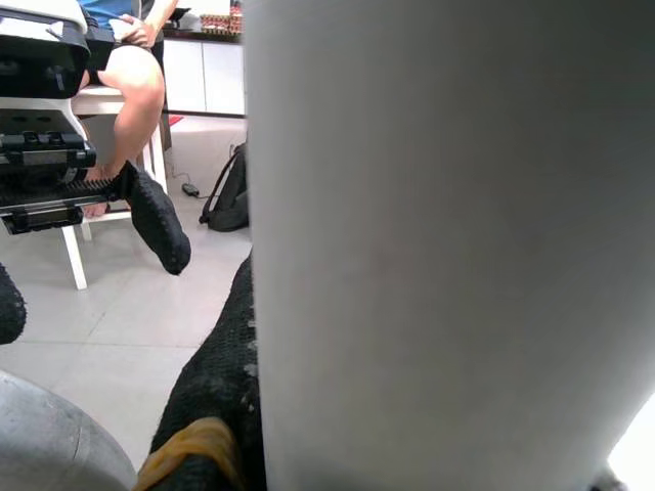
In camera coordinates, the person near [134, 92] has a depth of 105.8 centimetres.
The depth of the spot at pixel [491, 316] is 4.7 centimetres.
Between the spot at pixel [503, 358] and the person near [134, 92], the distance is 120.3 centimetres.
